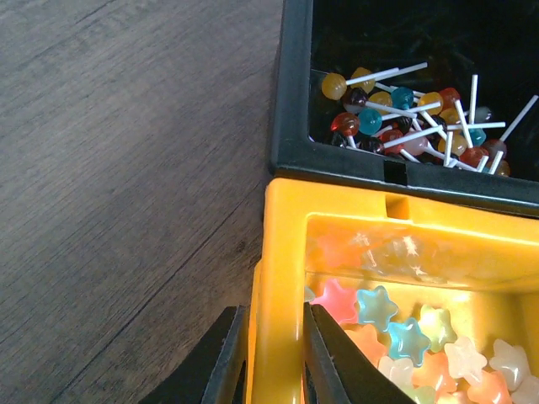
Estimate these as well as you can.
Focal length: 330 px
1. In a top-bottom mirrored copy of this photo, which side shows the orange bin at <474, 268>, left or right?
Right.
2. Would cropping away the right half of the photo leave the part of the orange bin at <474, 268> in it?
No.
